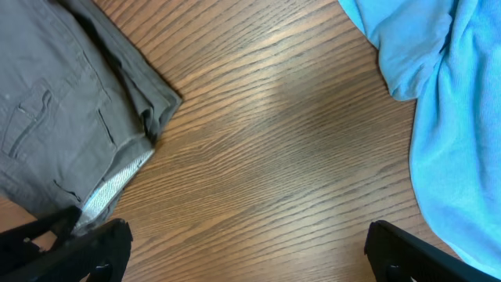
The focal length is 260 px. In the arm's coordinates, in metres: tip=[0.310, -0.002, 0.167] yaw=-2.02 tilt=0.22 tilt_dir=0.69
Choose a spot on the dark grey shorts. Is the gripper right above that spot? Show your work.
Dark grey shorts: pixel (89, 104)
Where the gripper would land: (283, 118)
Error right in the picture ≈ -0.233 m
Error up in the picture ≈ 0.002 m
Picture right, in the arm's axes = (cos(yaw), sin(yaw)) = (cos(-2.02), sin(-2.02)) = (-0.434, -0.901)
Picture up, in the arm's axes = (-sin(yaw), cos(yaw)) = (0.901, -0.434)
Move = error right × picture right + error up × picture up = -0.233 × (-0.434, -0.901) + 0.002 × (0.901, -0.434) = (0.103, 0.209) m
Goal = tip + move = (0.310, -0.002) + (0.103, 0.209) = (0.413, 0.207) m
Distance to move = √(0.103² + 0.209²) = 0.233 m
Lined up (within 0.02 m)? 0.233 ≥ 0.02, so no
